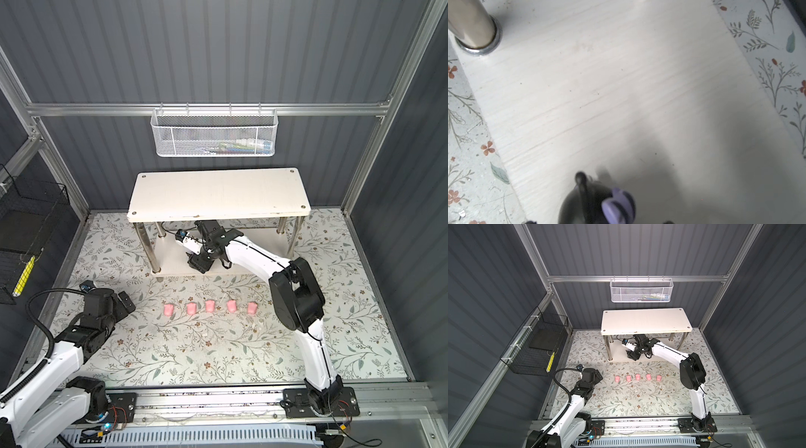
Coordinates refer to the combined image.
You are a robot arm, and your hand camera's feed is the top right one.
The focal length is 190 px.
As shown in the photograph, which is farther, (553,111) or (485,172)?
(485,172)

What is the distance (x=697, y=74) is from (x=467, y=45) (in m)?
0.166

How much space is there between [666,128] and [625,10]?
90 millimetres

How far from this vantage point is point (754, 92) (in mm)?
167

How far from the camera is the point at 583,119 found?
0.425 ft

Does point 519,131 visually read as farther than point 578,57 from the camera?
No

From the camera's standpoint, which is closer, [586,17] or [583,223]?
[583,223]

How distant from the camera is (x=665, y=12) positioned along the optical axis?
0.163 meters

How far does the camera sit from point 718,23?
173 millimetres

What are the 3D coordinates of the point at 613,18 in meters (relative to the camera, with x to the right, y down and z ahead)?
(-0.012, -0.067, 0.151)

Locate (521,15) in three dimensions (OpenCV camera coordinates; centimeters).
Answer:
(-7.7, -6.6, 13.4)

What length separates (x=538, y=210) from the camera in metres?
0.111

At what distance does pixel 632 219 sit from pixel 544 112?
0.086m

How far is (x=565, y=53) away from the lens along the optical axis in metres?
0.136

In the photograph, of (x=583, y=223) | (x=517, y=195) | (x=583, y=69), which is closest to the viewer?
(x=583, y=223)

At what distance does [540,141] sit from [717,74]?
5.55 inches

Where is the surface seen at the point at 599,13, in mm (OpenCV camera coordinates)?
(-23, -71, 149)

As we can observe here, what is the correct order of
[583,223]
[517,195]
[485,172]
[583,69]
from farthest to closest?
[485,172], [583,69], [517,195], [583,223]

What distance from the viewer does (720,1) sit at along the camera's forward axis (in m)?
0.266

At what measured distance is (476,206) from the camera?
15.3 centimetres

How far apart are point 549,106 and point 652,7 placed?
11.0 centimetres

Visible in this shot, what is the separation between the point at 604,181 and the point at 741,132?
4.29 inches

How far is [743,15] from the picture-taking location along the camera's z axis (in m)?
0.269
